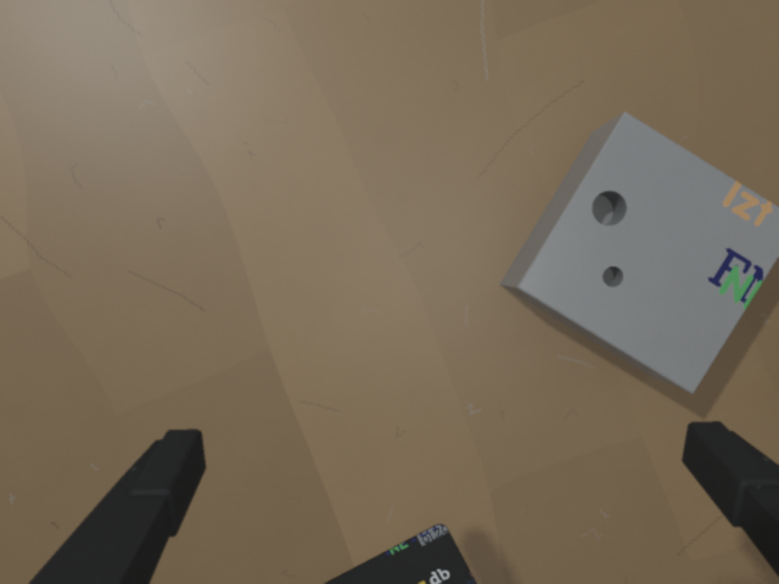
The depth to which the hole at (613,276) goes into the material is 0.8 centimeters.
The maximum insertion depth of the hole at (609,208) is 1.1 centimeters.
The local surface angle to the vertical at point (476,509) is 90°.
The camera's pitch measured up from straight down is 3°.
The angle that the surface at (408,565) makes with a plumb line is 90°.
